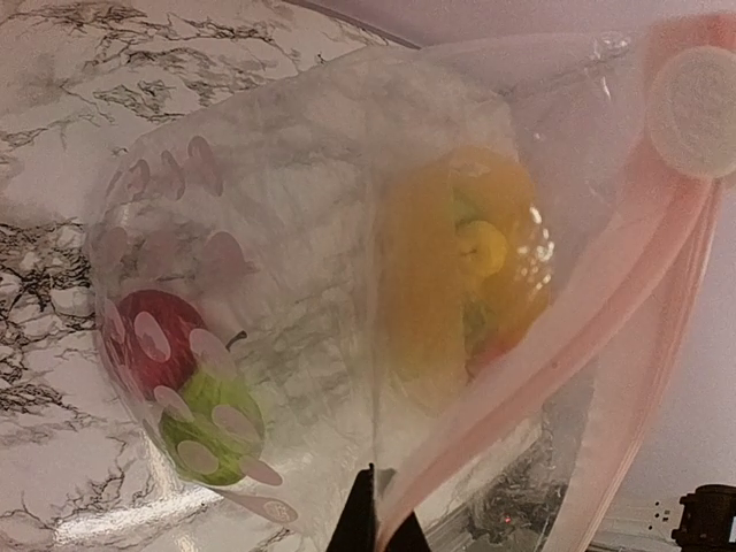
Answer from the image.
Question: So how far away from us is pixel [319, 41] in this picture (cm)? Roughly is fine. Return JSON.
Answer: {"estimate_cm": 40}

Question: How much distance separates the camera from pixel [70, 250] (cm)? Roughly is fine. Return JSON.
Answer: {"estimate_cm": 23}

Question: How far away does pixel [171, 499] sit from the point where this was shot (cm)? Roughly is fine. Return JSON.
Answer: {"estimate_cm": 27}

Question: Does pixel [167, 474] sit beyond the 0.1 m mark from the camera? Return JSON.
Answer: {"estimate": true}

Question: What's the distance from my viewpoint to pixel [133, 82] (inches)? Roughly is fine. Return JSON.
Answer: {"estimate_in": 10}

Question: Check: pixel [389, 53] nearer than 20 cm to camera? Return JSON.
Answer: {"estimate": false}

